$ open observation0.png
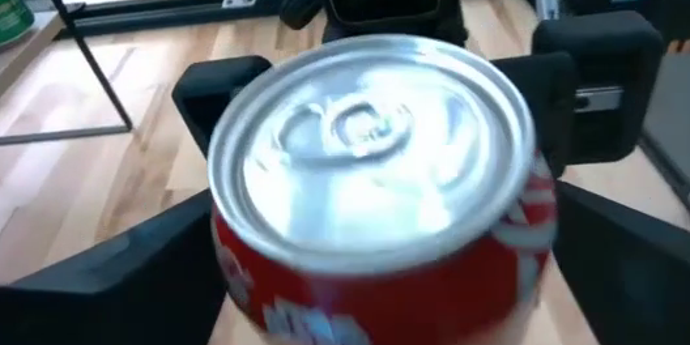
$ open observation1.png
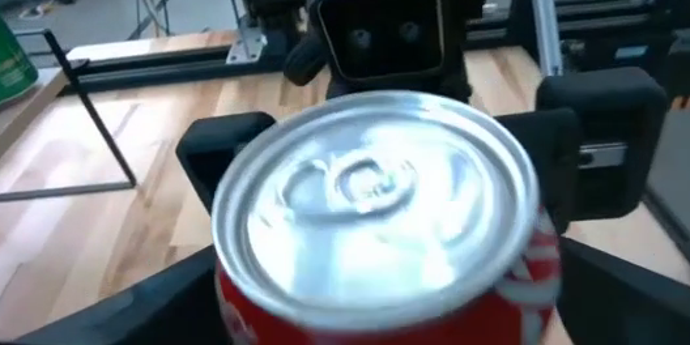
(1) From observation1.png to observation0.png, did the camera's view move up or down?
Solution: down
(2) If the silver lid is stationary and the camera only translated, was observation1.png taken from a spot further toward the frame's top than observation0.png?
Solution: yes
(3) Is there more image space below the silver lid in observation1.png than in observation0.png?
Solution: no
